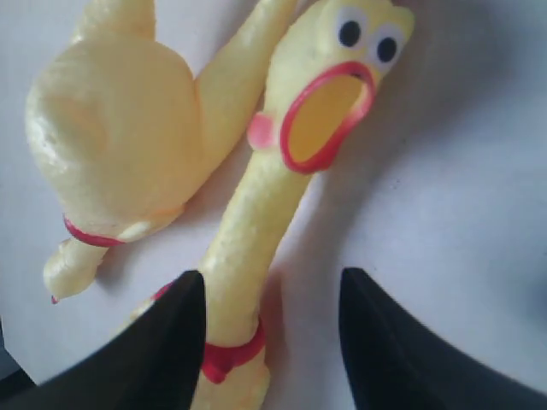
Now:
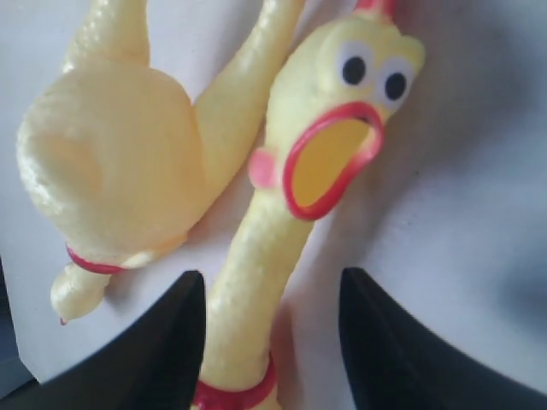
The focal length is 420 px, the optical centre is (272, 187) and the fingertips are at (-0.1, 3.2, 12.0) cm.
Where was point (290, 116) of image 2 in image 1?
[289, 79]
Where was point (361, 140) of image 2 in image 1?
[354, 100]
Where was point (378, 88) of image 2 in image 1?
[371, 50]
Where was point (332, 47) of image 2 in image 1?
[331, 11]
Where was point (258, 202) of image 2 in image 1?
[255, 163]
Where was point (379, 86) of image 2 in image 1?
[372, 49]
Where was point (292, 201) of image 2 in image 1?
[288, 157]
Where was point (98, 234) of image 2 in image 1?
[99, 198]
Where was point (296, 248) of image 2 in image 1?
[289, 208]
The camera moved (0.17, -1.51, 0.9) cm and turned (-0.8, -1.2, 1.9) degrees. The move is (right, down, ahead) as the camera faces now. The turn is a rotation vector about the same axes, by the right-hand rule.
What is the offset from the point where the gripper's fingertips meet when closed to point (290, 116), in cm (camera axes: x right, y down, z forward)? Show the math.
Match in image 1: (289, 79)
Lens distortion: small
Corrected for the turn = (289, 79) rotated by (0.8, 1.2, -1.9) degrees = (294, 72)
Parallax in y = 72 − 116 = -44 px
Pixels from centre = 72 − 187 = -115 px
Depth = (focal length × move down − pixels from centre × move ahead) ÷ parallax = (420 × (-1.51) − (-115) × 0.9) ÷ (-44) = (-634.2 − (-103.5)) ÷ (-44) = -530.7 ÷ (-44) = 12.1 cm
Right of the camera = (x − centre x) × depth ÷ focal length = (290 − 272) × 12.1 ÷ 420 = 0.5 cm
Down from the camera = (y − centre y) × depth ÷ focal length = (116 − 187) × 12.1 ÷ 420 = -2.0 cm
Offset = (right, down, depth) − fingertips = (0.5, -2.0, 12.1) − (-0.1, 3.2, 12.0) = (0.6, -5.2, 0.1) cm
Between the fingers? no
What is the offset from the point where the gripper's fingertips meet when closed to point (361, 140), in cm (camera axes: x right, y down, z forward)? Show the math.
Match in image 1: (354, 100)
Lens distortion: small
Corrected for the turn = (354, 100) rotated by (0.8, 1.2, -1.9) degrees = (360, 91)
Parallax in y = 91 − 140 = -49 px
Pixels from centre = 91 − 187 = -96 px
Depth = (focal length × move down − pixels from centre × move ahead) ÷ parallax = (420 × (-1.51) − (-96) × 0.9) ÷ (-49) = (-634.2 − (-86.4)) ÷ (-49) = -547.8 ÷ (-49) = 11.2 cm
Right of the camera = (x − centre x) × depth ÷ focal length = (361 − 272) × 11.2 ÷ 420 = 2.4 cm
Down from the camera = (y − centre y) × depth ÷ focal length = (140 − 187) × 11.2 ÷ 420 = -1.3 cm
Offset = (right, down, depth) − fingertips = (2.4, -1.3, 11.2) − (-0.1, 3.2, 12.0) = (2.5, -4.5, -0.8) cm
Between the fingers? no
